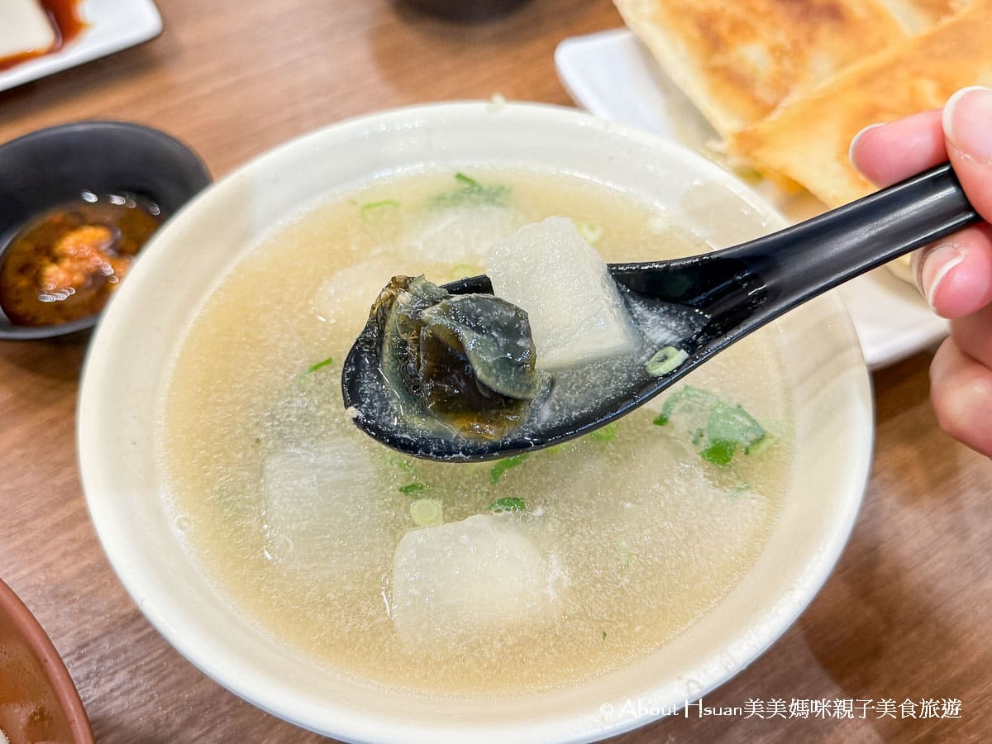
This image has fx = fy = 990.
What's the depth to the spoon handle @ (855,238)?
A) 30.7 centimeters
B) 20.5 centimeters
B
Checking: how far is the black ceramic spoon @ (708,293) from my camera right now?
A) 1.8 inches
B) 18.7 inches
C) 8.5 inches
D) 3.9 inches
C
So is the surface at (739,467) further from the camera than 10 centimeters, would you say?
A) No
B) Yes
B
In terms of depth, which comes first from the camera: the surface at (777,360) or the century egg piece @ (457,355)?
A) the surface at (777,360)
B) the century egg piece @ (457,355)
B
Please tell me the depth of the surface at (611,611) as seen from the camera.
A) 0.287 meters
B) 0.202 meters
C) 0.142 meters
B
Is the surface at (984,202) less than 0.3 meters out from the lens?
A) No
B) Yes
B
